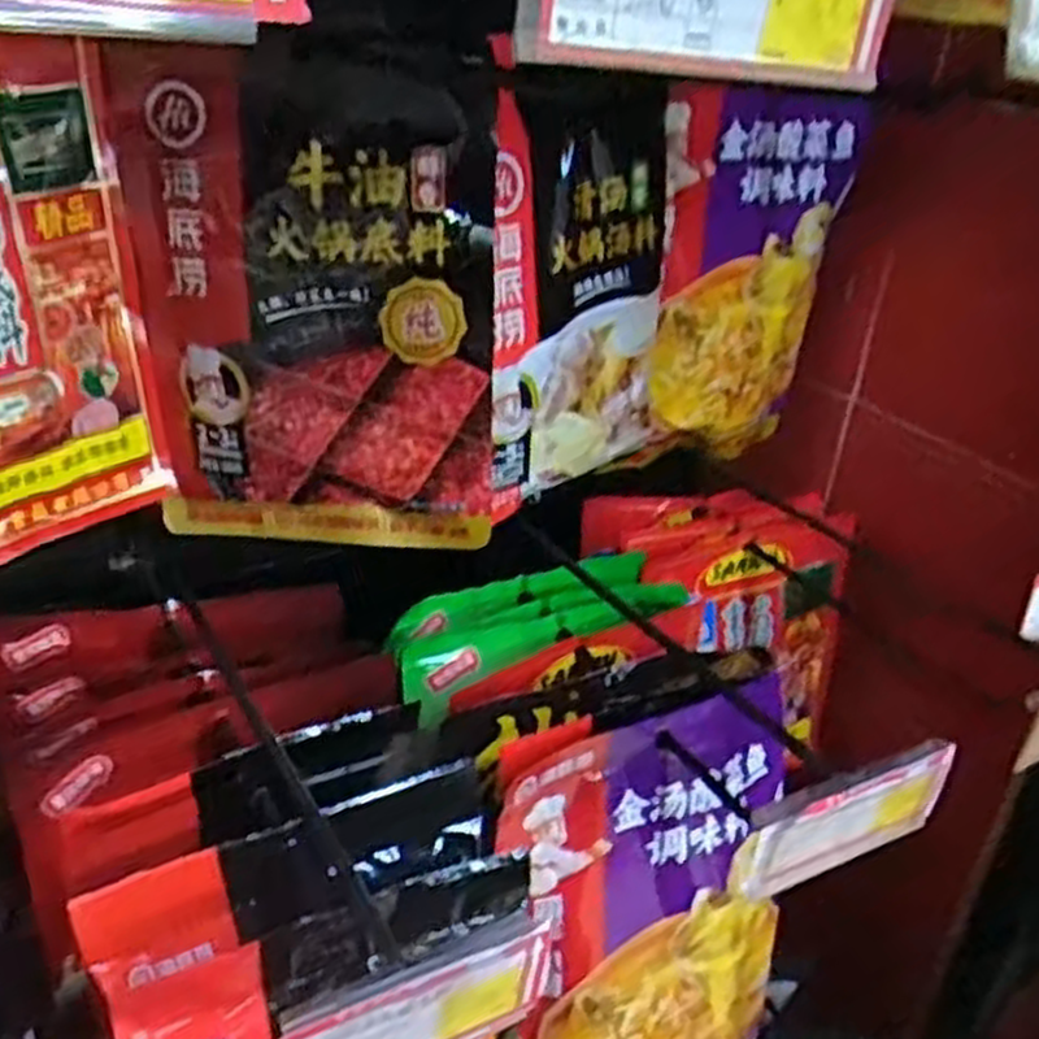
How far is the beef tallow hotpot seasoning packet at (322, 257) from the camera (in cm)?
44.5
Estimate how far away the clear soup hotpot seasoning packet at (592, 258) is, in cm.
53.6
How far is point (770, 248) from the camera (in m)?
0.63
